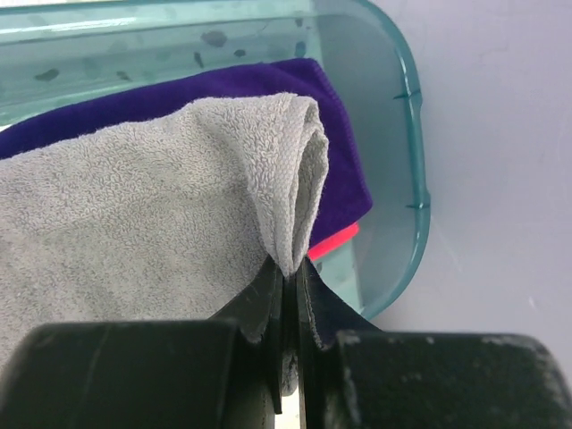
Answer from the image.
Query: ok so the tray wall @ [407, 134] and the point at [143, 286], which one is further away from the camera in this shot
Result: tray wall @ [407, 134]
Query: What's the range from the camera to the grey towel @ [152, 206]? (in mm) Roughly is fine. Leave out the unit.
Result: 145
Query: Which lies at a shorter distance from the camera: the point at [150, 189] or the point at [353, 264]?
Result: point at [150, 189]
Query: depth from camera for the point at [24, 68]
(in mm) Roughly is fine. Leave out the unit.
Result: 214
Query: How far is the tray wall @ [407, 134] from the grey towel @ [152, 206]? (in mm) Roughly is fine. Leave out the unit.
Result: 232
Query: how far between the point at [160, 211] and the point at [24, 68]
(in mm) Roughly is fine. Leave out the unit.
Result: 158
